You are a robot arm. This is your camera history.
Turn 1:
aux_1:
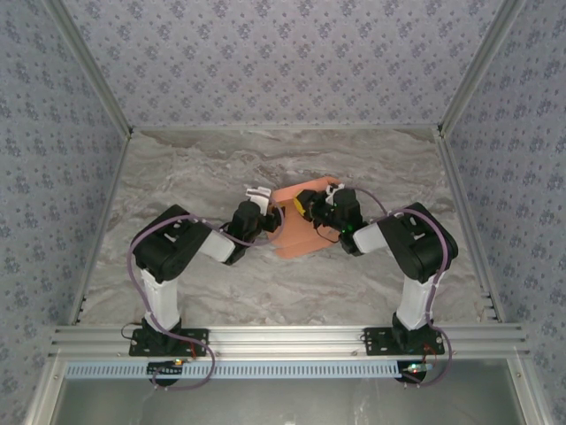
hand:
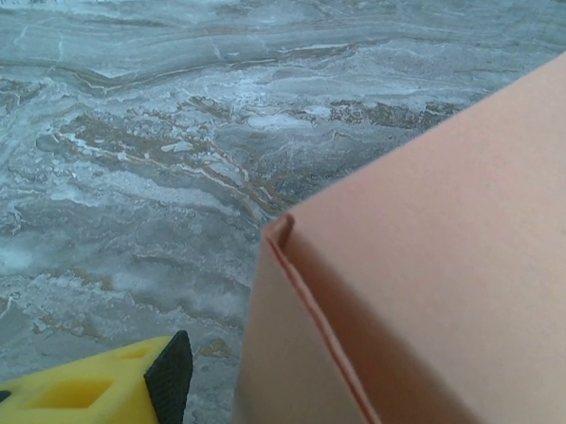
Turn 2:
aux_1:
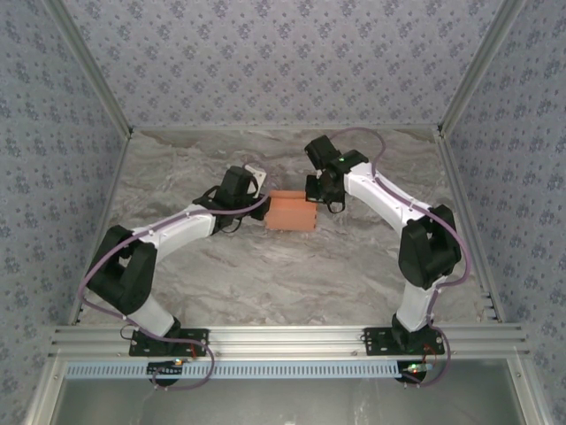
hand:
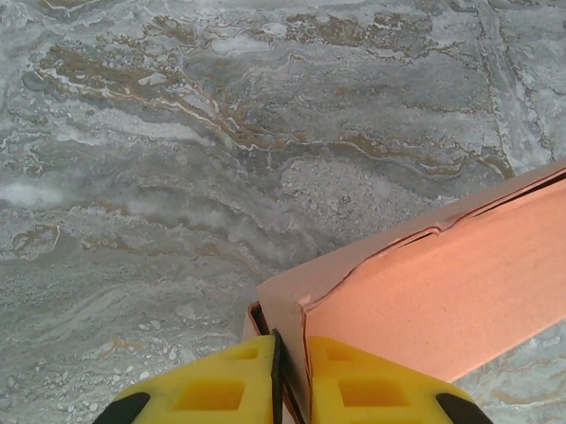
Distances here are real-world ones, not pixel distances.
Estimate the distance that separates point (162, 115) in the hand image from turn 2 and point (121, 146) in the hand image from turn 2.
3.0 cm
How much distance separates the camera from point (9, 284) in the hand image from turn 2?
18.0 cm
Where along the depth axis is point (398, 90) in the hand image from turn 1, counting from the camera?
27.1 cm
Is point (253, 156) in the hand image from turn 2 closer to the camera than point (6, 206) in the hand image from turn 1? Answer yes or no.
No
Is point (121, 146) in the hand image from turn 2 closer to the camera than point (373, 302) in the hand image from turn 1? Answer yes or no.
No
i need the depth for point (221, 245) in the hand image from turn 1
16.4 cm
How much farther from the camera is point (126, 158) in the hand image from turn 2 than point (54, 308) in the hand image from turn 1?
7.5 cm
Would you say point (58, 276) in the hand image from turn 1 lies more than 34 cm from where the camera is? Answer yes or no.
No
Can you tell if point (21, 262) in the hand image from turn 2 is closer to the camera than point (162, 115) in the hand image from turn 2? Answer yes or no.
Yes
